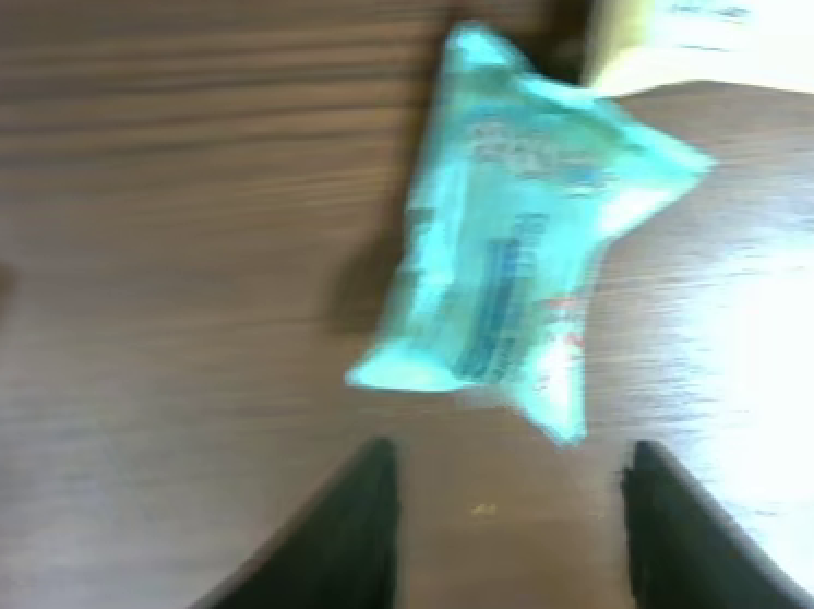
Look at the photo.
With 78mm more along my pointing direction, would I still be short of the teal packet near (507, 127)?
Yes
